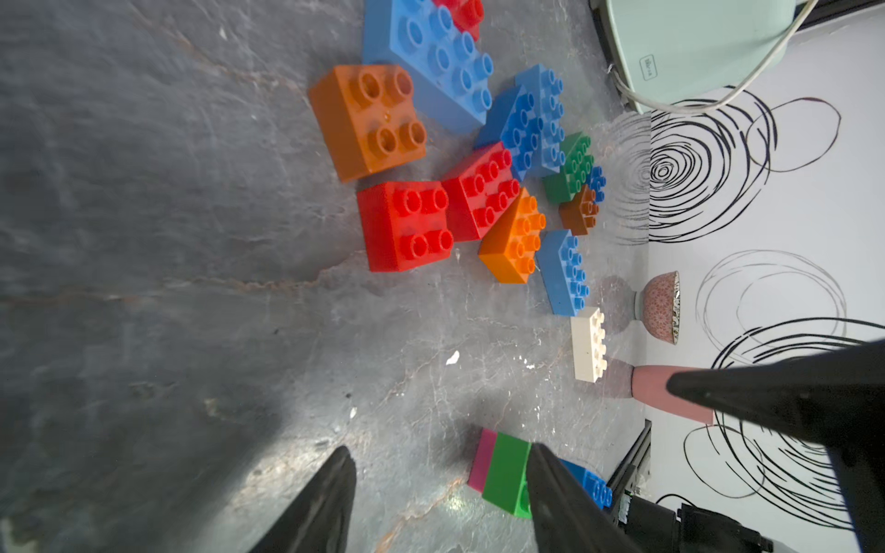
Which side should the gripper move toward to increase its distance from the orange brick at column 373, row 129?
right
quick one: in the image, would the blue brick at column 557, row 258 go down or up to get to the green brick at column 505, row 492?
down
Which way does the blue brick at column 557, row 258 have to go in the picture to reach the orange brick at column 373, row 129? Up or down?
up
To bring the orange brick at column 373, row 129 to the blue brick at column 557, row 258, is the motion to the right or to the left in the image?
right
Horizontally, is the green brick at column 505, row 492 on the left of the gripper?
no
Relative to the green brick at column 505, row 492, is the orange brick at column 373, row 129 closer to or farther from the camera?
closer
Does the gripper undershoot the blue brick at column 557, row 258 with its fingertips when it advances 100 mm in its pointing direction?
yes
